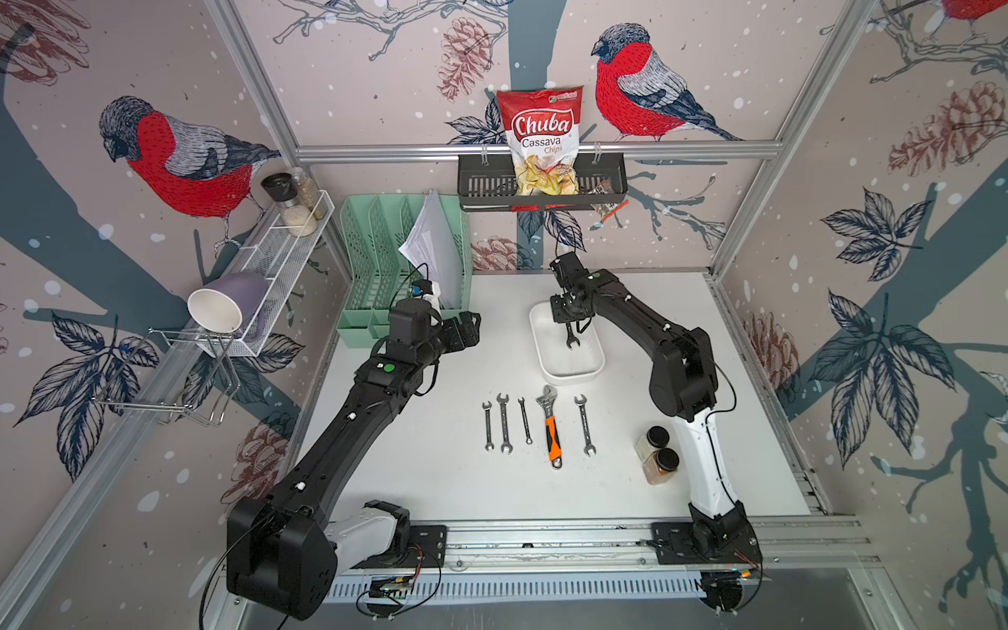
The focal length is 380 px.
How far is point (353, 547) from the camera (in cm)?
53.3
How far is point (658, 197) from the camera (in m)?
1.109
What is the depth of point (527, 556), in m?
0.740
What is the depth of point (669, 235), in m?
1.206
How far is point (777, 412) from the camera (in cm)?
98.0
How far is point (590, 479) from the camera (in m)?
0.839
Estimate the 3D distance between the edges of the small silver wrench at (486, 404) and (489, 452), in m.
0.109
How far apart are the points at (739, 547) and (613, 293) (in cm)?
55.3
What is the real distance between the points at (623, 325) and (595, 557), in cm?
45.6
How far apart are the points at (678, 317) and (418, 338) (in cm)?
80.4
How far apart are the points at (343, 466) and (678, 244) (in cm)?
111.1
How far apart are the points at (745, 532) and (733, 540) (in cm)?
9.0
